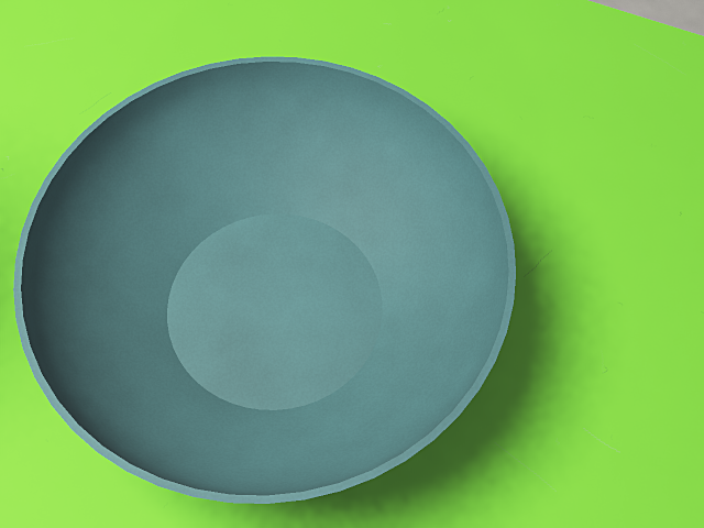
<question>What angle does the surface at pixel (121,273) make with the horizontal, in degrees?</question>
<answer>38 degrees</answer>
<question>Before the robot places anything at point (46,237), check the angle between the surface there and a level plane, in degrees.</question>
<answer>63 degrees</answer>
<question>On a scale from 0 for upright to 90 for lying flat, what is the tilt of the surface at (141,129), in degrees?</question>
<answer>29 degrees</answer>
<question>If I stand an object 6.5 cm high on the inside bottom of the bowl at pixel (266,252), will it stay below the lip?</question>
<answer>no</answer>
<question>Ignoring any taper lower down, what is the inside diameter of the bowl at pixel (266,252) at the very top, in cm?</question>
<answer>15.4 cm</answer>
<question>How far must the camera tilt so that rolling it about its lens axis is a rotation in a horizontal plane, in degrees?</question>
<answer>27 degrees</answer>
